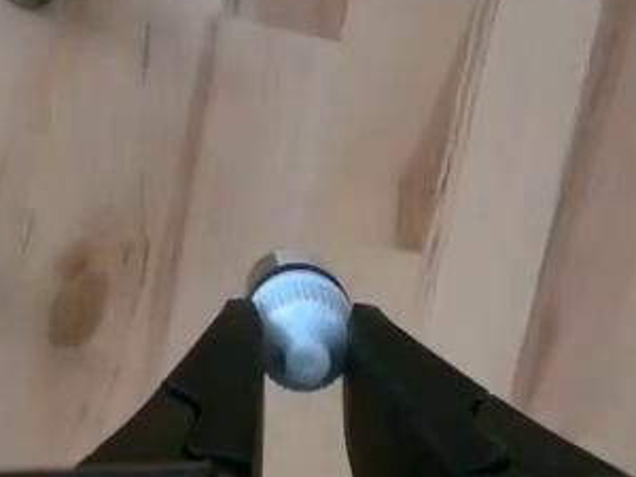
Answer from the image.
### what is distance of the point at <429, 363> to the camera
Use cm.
The depth of the point at <429, 363> is 8.6 cm.

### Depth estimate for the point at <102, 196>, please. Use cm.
In camera coordinates, the point at <102, 196> has a depth of 21.6 cm.

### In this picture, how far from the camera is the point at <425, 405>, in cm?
The point at <425, 405> appears at a camera distance of 7.5 cm.

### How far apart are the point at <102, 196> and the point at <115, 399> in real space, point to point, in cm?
A string stretched from the point at <102, 196> to the point at <115, 399> would measure 6.8 cm.

